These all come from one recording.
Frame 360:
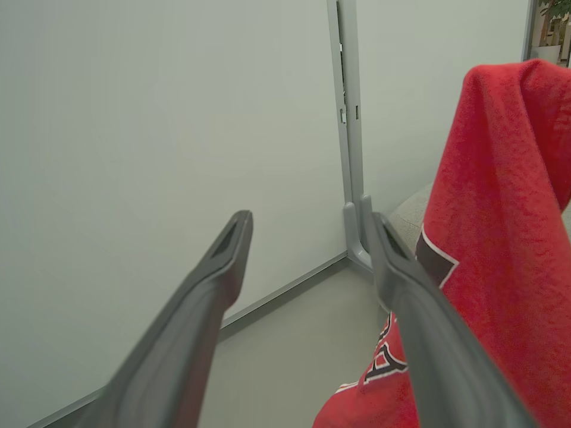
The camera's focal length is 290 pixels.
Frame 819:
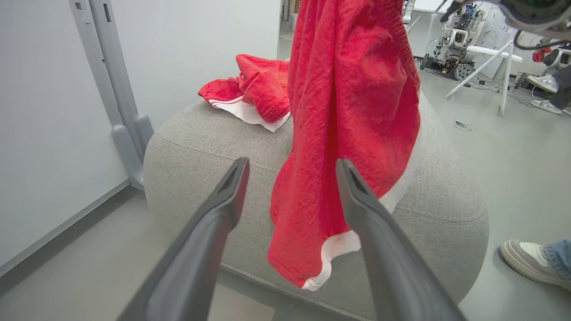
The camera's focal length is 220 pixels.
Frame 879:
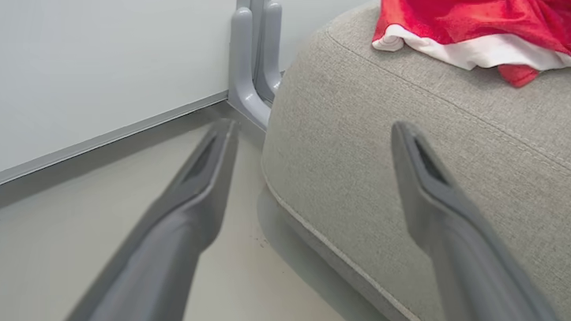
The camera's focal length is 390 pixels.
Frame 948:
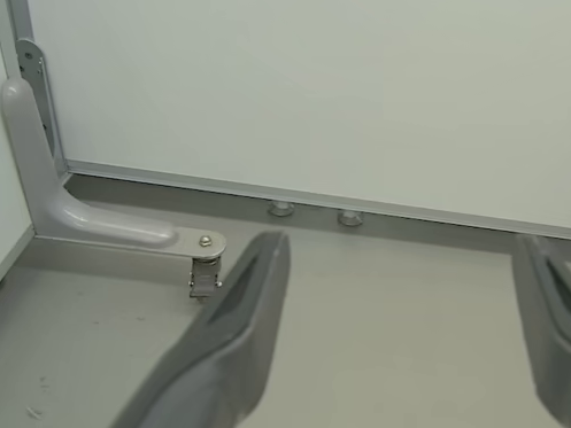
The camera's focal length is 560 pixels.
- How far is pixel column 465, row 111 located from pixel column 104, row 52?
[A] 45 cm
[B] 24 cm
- A
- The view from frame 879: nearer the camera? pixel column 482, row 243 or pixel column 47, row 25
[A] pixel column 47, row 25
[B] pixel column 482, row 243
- B
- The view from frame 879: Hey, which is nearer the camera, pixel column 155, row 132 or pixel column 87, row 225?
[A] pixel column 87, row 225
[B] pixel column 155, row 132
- A
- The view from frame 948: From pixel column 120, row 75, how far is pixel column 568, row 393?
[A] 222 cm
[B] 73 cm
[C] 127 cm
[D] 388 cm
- B
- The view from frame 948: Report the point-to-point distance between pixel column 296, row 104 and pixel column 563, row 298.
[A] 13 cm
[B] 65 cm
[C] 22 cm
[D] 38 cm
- B
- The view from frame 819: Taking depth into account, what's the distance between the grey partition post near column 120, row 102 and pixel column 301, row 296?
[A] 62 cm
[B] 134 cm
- A
